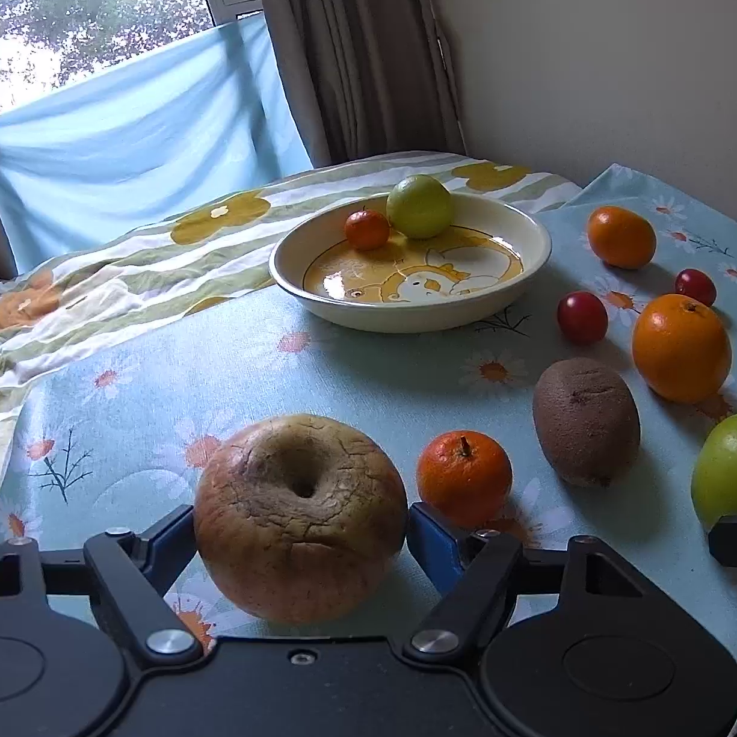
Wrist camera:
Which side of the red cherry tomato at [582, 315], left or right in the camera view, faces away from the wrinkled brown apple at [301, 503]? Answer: Right
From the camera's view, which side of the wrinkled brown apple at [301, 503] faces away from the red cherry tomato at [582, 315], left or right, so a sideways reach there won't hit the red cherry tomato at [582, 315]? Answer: Left
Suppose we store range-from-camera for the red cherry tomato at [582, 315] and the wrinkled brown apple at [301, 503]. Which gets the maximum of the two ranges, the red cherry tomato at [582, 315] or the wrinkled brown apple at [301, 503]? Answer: The red cherry tomato
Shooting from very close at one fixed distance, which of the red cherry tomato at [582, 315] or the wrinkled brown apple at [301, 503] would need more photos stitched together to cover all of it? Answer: The wrinkled brown apple
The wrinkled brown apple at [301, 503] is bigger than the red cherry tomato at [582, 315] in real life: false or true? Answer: True
